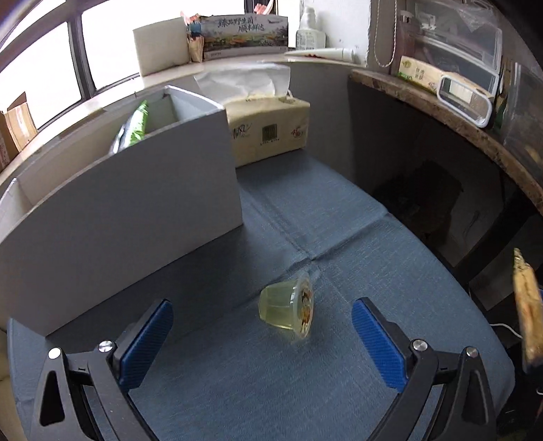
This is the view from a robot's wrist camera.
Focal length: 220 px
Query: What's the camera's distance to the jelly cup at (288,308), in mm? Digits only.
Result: 127
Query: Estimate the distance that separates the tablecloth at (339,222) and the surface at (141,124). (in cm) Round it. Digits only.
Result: 24
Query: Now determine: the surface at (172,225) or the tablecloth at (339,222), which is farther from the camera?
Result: tablecloth at (339,222)
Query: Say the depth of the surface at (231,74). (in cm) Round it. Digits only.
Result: 24
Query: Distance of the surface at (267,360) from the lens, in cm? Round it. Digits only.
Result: 13
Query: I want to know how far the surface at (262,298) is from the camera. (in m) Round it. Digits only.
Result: 0.14
